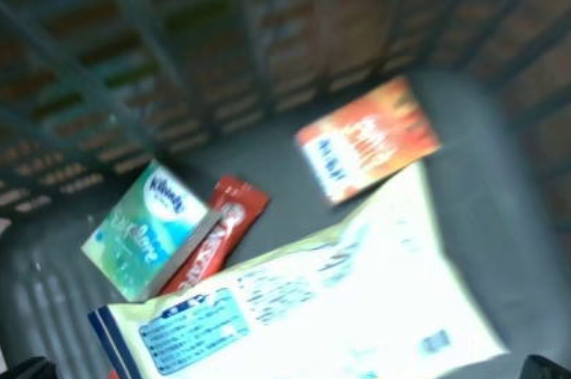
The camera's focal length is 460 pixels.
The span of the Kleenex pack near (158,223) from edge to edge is 72 millimeters.
